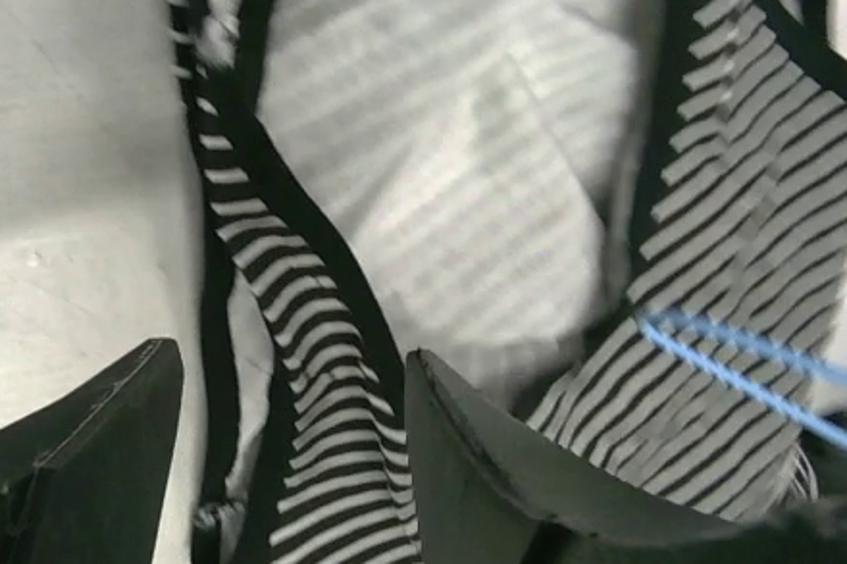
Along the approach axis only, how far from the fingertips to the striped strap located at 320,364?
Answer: Approximately 0.042 m.
